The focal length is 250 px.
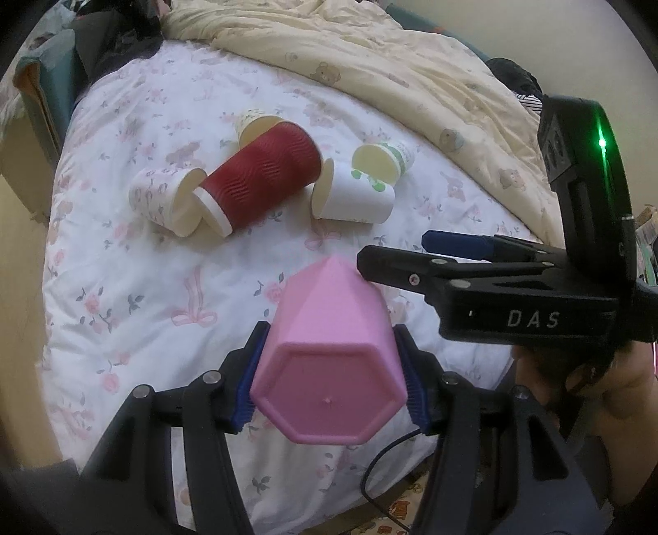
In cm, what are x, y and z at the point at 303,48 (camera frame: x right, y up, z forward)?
(-5.8, 46.4, 39.7)

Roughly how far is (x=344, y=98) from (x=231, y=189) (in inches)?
14.02

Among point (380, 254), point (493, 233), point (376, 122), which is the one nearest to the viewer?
point (380, 254)

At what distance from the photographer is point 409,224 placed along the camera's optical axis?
1.099 feet

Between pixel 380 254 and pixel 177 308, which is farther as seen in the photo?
pixel 177 308

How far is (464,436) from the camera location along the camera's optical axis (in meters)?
0.048

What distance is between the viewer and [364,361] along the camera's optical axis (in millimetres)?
73

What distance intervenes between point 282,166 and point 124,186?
8.38 inches

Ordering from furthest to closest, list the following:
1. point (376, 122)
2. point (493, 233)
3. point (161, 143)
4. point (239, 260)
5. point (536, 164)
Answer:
point (536, 164)
point (376, 122)
point (493, 233)
point (161, 143)
point (239, 260)

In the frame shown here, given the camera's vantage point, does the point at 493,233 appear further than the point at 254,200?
Yes

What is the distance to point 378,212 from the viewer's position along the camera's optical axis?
0.279m

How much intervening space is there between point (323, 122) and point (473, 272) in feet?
1.313

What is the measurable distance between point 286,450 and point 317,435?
0.129 metres

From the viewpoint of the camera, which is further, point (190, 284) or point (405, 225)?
point (405, 225)

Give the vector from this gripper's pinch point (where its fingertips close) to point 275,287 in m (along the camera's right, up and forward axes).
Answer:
(-0.054, 0.012, 0.115)

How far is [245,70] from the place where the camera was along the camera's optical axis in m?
0.410

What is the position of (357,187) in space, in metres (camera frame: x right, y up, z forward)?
(0.028, 0.080, 0.256)

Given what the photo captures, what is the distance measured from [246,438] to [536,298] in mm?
218

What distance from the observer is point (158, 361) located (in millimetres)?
172

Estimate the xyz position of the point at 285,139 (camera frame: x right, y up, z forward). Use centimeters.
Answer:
(-4.6, 12.7, 23.3)

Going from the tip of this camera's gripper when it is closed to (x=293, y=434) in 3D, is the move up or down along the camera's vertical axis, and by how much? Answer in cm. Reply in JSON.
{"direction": "down", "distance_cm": 3.0}

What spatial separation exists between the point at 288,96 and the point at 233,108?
0.116 metres

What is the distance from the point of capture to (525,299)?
0.212ft

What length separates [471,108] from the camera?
50.1 cm

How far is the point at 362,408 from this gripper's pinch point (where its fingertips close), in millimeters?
58

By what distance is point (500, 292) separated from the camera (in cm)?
6.8

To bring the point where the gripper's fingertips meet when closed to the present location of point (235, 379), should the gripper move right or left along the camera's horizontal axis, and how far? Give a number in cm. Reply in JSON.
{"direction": "left", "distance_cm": 3.2}
